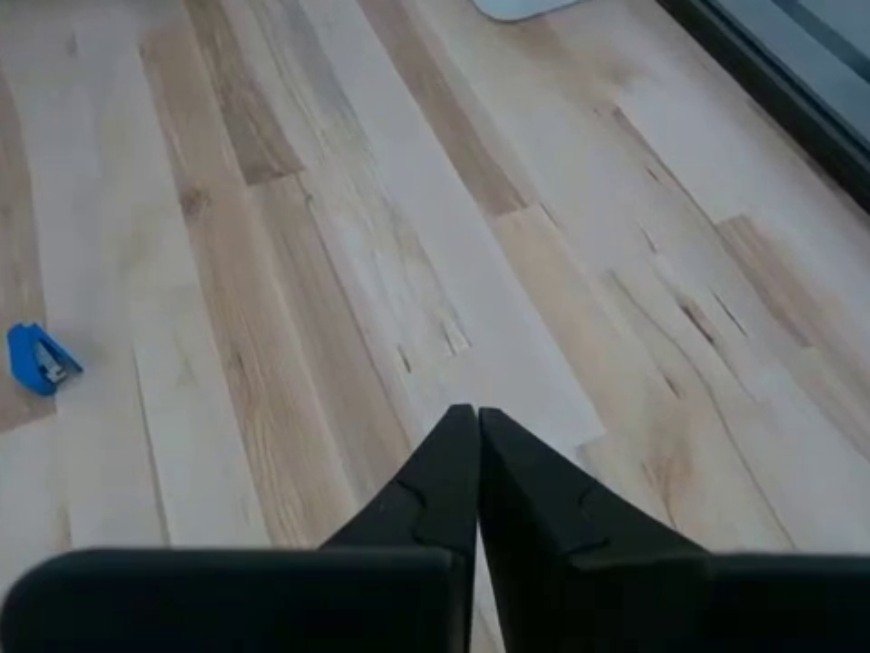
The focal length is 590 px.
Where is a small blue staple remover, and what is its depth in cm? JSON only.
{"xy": [44, 363], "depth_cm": 30.8}
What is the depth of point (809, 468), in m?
0.293
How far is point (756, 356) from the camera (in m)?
0.323
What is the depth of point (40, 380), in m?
0.303
